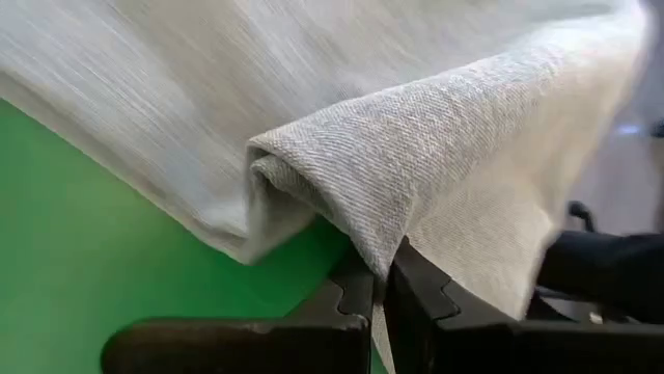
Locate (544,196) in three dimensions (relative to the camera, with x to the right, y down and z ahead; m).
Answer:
(0.110, 0.003, 0.175)

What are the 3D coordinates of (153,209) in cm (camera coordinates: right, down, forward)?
(-6.8, 0.7, 12.5)

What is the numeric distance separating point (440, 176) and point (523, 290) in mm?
99

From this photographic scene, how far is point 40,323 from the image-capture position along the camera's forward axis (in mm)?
113

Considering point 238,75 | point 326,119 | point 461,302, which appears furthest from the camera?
point 238,75

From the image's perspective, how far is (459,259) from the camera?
145mm

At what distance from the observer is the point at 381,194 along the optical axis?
0.297ft

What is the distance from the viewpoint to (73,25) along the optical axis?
11.5cm

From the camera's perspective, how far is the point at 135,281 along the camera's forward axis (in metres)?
0.122

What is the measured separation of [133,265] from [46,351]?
0.038 m

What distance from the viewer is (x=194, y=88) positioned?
5.05 inches

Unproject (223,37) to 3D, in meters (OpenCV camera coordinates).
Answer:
(-0.044, -0.060, 0.131)

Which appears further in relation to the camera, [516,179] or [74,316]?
[516,179]

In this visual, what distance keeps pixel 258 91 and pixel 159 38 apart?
4.0 centimetres

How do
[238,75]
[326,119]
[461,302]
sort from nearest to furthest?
1. [461,302]
2. [326,119]
3. [238,75]

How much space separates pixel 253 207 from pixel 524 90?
108mm

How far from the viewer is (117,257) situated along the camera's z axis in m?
0.120

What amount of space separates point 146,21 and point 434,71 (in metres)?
0.124

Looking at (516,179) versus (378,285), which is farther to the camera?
(516,179)

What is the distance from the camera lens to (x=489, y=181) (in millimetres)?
146

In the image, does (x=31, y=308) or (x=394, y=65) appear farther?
(x=394, y=65)

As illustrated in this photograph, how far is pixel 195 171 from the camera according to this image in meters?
0.126

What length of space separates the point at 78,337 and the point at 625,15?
288 millimetres
